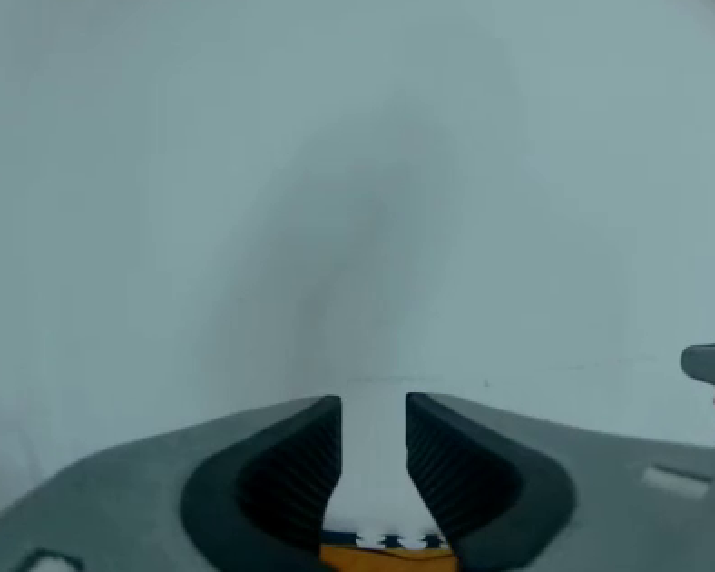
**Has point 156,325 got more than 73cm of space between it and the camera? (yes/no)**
No

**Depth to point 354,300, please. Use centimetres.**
35.5cm

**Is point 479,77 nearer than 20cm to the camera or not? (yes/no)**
No

